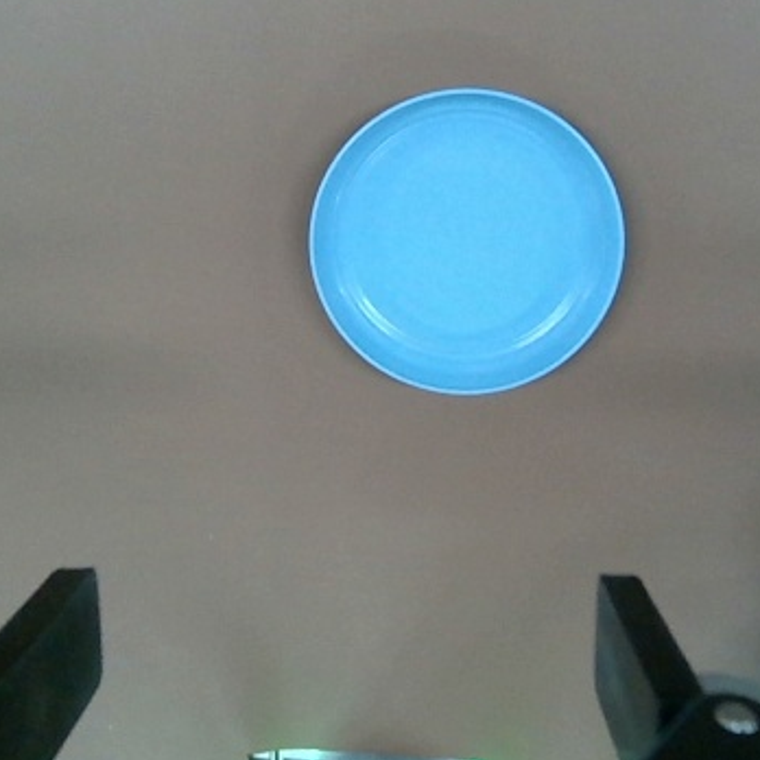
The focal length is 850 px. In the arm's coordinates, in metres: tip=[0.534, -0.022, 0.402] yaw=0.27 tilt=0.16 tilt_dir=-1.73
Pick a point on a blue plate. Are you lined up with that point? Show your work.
Blue plate: pixel (466, 228)
Spot straight below the gripper: (428, 222)
Gap right in the picture ≈ 0.024 m
Gap up in the picture ≈ -0.004 m
Picture right, in the arm's axes = (cos(yaw), sin(yaw)) = (cos(0.27), sin(0.27)) = (0.964, 0.267)
Picture up, in the arm's axes = (-sin(yaw), cos(yaw)) = (-0.267, 0.964)
Move = gap right × picture right + gap up × picture up = 0.024 × (0.964, 0.267) + (-0.004) × (-0.267, 0.964) = (0.024, 0.003) m
New position = tip + move = (0.534, -0.022) + (0.024, 0.003) = (0.558, -0.019) m
Distance to move = √(0.024² + 0.003²) = 0.024 m
Lined up (within 0.02 m)? 0.024 ≥ 0.02, so no
